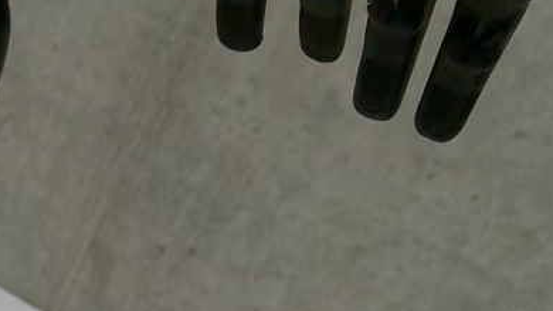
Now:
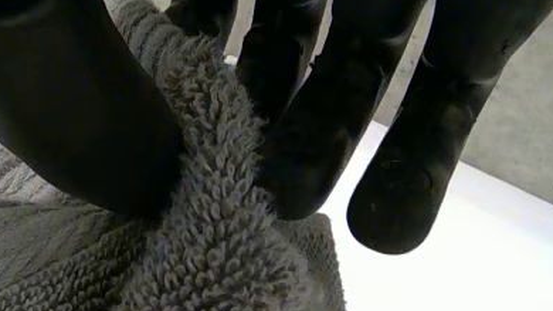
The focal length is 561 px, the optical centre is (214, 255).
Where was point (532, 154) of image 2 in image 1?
out of view
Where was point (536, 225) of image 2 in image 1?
out of view
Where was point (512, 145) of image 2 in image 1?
out of view
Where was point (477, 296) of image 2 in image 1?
out of view
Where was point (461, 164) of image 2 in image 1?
out of view
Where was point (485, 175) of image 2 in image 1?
out of view
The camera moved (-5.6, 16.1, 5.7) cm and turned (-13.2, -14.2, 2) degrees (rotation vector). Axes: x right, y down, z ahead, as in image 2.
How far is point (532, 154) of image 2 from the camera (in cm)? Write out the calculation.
In image 1: out of view, so can't triangulate
Depth by eye ≈ 59.2 cm
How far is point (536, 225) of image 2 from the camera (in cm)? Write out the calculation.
In image 1: out of view, so can't triangulate
Depth by eye ≈ 52.9 cm
